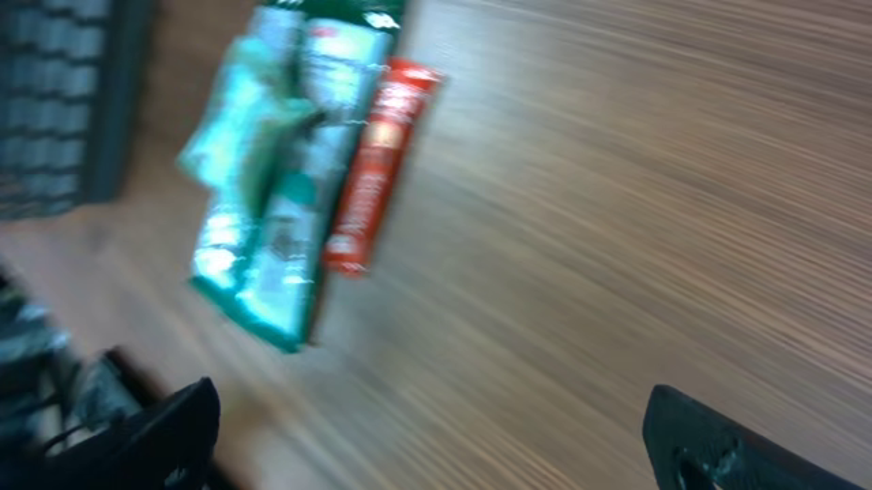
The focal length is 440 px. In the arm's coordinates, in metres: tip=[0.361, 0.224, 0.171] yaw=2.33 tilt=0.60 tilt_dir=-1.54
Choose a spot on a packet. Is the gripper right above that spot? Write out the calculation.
Packet: pixel (410, 82)
Going straight down, the gripper lands at: (575, 292)
Offset right in the image ≈ -0.105 m
Offset up in the image ≈ 0.132 m
Image right, in the arm's axes = (cos(yaw), sin(yaw)) = (cos(2.33), sin(2.33)) = (-0.688, 0.725)
Image up, in the arm's axes = (-sin(yaw), cos(yaw)) = (-0.725, -0.688)
Move = offset right * image right + offset up * image up = -0.105 * (-0.688, 0.725) + 0.132 * (-0.725, -0.688) = (-0.023, -0.167) m
Goal = tip + move = (0.361, 0.224) + (-0.023, -0.167) = (0.338, 0.057) m
Distance to move = sqrt((-0.023)^2 + (-0.167)^2) = 0.169 m
Lined up (within 0.02 m)? 0.169 >= 0.02, so no
